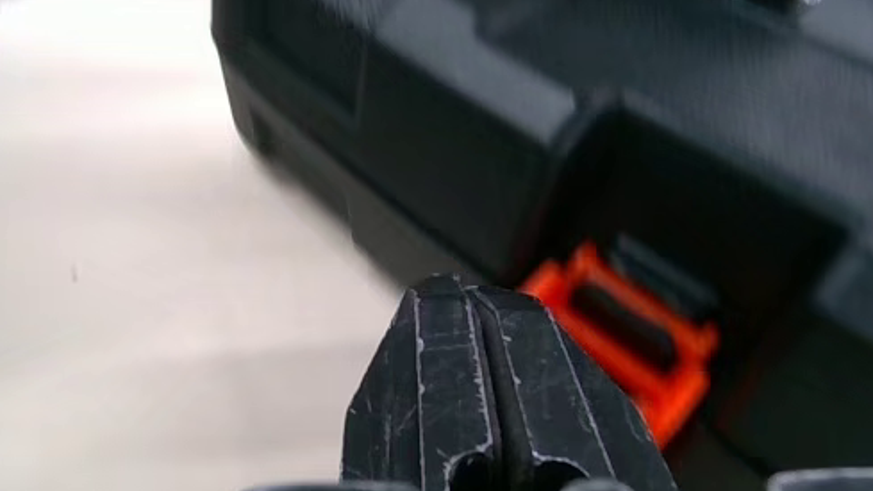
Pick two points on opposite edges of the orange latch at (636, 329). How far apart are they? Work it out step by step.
True size ≈ 2.9 cm
Opposite edges: (572, 257), (699, 400)
Apparent size = sqrt((699 - 572)^2 + (400 - 257)^2) = 191 px
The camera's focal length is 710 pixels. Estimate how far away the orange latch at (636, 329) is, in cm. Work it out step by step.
Depth = focal length * true size / apparent size = 710 * 2.9 / 191 = 10.8 cm
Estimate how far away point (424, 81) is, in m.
0.113
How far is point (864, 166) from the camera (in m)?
0.097
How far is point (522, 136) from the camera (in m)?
0.104
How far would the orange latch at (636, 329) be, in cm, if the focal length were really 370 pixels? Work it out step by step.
Depth = focal length * true size / apparent size = 370 * 2.9 / 191 = 5.6 cm
